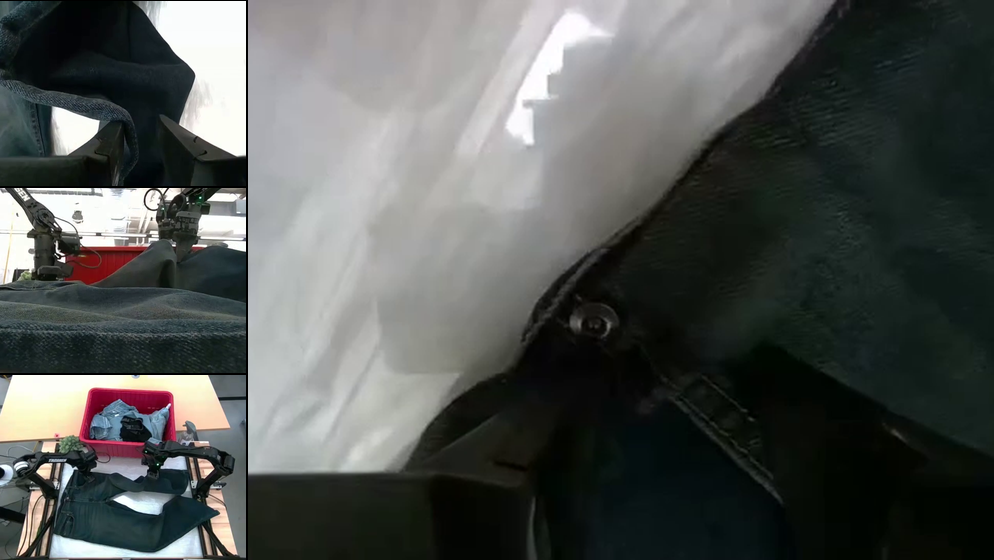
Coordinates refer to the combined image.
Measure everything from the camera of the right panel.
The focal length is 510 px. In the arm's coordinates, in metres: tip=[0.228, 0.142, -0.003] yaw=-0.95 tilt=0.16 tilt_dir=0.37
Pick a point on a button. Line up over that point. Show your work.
Button: at (592, 324)
Going straight down, the gripper lands at: (676, 372)
Gap right in the image: about -0.018 m
Gap up in the image: about 0.011 m
Image right, in the arm's axes = (cos(yaw), sin(yaw)) = (cos(-0.95), sin(-0.95)) = (0.582, -0.813)
Image up, in the arm's axes = (-sin(yaw), cos(yaw)) = (0.813, 0.582)
Move = gap right * image right + gap up * image up = -0.018 * (0.582, -0.813) + 0.011 * (0.813, 0.582) = (-0.002, 0.021) m
Goal = tip + move = (0.228, 0.142) + (-0.002, 0.021) = (0.226, 0.163) m
Distance to move = sqrt((-0.002)^2 + 0.021^2) = 0.021 m
Already lined up (within 0.02 m)? 0.021 >= 0.02, so no
